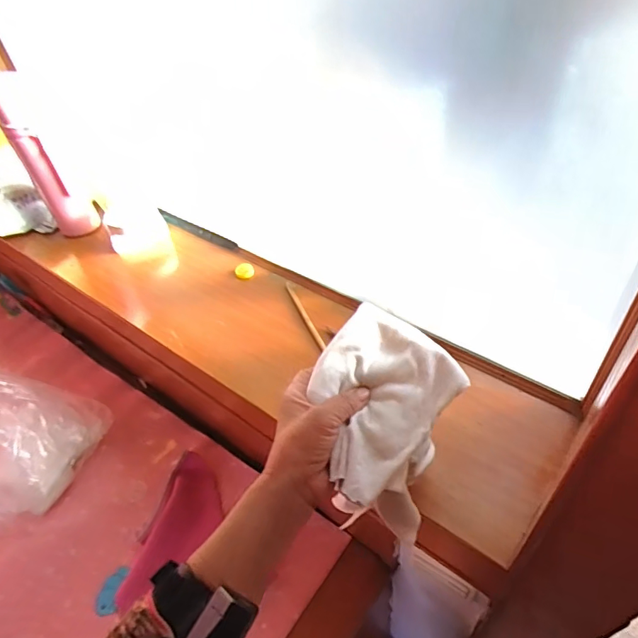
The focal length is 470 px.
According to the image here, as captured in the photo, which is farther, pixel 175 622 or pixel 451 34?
pixel 451 34

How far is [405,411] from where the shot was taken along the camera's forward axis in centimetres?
40.6

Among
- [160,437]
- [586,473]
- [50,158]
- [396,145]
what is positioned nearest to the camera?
[586,473]

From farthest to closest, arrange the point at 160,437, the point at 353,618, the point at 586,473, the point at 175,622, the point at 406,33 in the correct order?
the point at 406,33 → the point at 160,437 → the point at 353,618 → the point at 175,622 → the point at 586,473

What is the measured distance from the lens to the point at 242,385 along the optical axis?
627 mm

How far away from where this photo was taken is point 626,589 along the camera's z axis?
1.032 feet

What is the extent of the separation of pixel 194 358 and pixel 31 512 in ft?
1.318

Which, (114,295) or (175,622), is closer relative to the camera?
(175,622)

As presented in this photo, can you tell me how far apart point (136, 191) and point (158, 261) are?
0.123 meters

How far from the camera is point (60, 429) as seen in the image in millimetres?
782

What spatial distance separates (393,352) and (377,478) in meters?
0.117

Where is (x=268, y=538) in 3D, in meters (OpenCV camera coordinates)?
(-0.038, 0.169, 0.356)

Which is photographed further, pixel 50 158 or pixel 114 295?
pixel 114 295

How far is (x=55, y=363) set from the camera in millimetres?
1079

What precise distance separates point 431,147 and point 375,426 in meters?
1.106

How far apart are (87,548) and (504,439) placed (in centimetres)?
63.8

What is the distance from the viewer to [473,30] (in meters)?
1.511

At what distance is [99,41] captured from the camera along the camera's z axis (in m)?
1.114

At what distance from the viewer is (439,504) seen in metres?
0.479

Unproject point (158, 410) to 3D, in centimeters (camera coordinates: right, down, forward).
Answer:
(-30.2, 17.6, 91.3)

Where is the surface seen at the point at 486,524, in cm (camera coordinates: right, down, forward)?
(17.6, 21.5, 47.0)

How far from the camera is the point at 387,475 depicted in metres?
0.379

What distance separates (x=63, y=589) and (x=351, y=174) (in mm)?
1038
